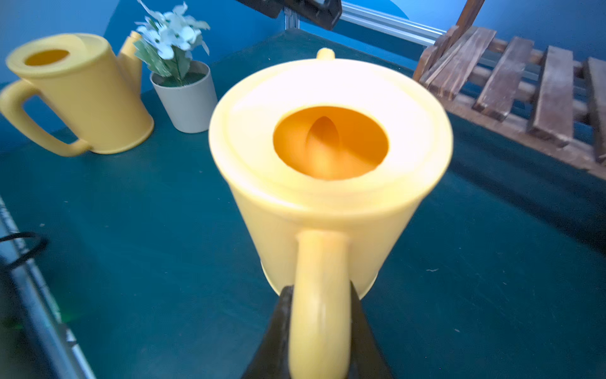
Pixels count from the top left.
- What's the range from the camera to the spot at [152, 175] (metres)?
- 0.297 m
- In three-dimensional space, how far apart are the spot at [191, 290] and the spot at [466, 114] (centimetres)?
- 30.3 cm
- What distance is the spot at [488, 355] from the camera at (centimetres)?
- 19.5 cm
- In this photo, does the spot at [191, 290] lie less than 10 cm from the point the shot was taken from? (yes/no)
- no
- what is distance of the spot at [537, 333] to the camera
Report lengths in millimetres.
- 207 mm
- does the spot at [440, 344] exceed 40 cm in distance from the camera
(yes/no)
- no
